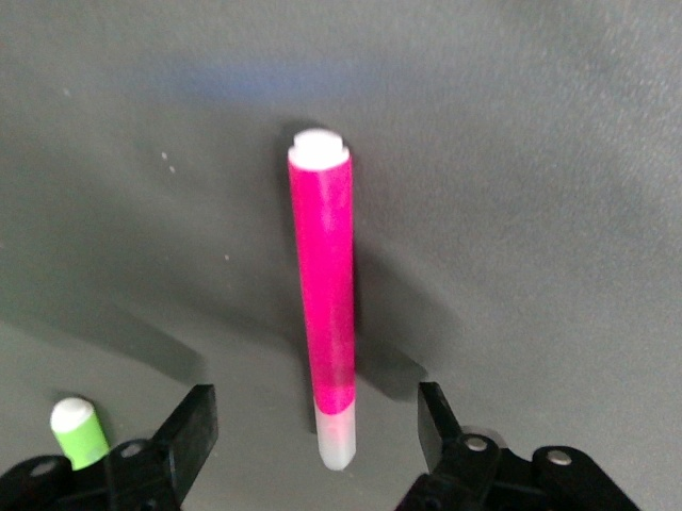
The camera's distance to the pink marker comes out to 11.4 cm.
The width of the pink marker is 1.5 cm.
